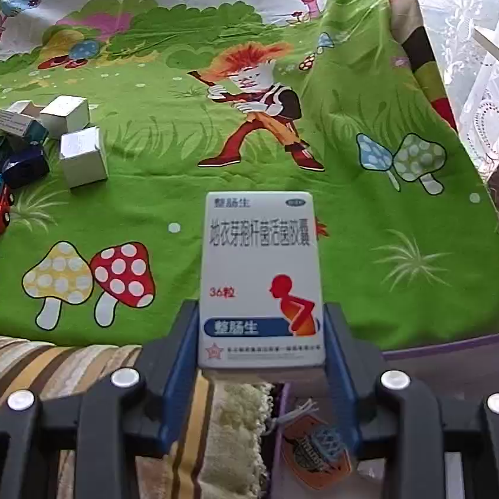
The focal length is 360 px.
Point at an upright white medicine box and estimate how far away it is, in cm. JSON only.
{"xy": [261, 278], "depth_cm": 11.6}
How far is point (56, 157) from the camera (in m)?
0.336
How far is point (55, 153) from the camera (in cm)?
33.9
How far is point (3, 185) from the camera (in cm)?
28.3
